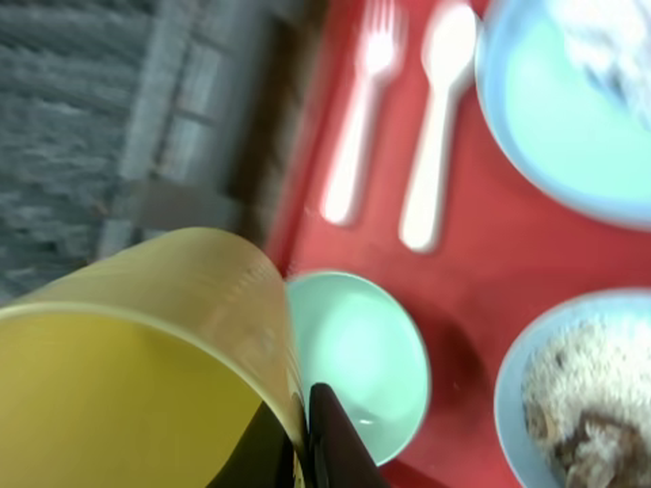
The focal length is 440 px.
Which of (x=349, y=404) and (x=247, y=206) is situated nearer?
(x=349, y=404)

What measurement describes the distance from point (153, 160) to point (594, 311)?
27.7 centimetres

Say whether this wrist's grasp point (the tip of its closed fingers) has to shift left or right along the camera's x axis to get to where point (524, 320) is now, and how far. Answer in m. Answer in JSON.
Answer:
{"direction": "right", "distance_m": 0.123}

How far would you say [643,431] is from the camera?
224mm

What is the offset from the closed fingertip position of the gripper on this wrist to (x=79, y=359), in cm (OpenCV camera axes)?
(-5.9, -0.4, 1.7)

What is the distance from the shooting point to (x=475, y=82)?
0.942 ft

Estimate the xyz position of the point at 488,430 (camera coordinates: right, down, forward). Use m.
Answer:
(0.098, 0.113, 0.271)

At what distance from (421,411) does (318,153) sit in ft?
0.63

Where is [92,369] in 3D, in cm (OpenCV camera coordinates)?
(-6.2, 3.4, 11.4)

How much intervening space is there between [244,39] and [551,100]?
20.9cm

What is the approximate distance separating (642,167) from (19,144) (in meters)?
0.58

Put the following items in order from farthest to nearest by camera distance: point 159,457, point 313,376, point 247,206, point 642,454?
point 247,206
point 313,376
point 642,454
point 159,457

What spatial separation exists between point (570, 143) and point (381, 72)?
13.1 cm

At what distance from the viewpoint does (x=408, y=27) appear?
0.31 meters

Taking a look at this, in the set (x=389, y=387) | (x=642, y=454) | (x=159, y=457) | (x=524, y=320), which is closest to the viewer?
(x=159, y=457)

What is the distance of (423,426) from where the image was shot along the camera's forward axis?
11.29 inches

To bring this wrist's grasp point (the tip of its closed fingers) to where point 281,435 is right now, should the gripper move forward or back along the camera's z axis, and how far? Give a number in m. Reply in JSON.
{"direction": "back", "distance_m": 0.026}

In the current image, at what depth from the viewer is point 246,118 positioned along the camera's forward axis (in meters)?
0.34

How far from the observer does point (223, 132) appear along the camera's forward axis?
0.33 m

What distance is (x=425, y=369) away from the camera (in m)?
0.26

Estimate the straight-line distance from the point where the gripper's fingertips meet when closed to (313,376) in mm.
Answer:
231

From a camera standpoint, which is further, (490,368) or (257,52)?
(257,52)

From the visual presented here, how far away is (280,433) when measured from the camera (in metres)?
0.07

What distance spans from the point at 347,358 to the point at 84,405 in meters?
0.22

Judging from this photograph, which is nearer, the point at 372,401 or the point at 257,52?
the point at 372,401

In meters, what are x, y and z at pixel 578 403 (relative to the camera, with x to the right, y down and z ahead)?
(0.134, 0.085, 0.241)

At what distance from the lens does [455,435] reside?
0.913 ft
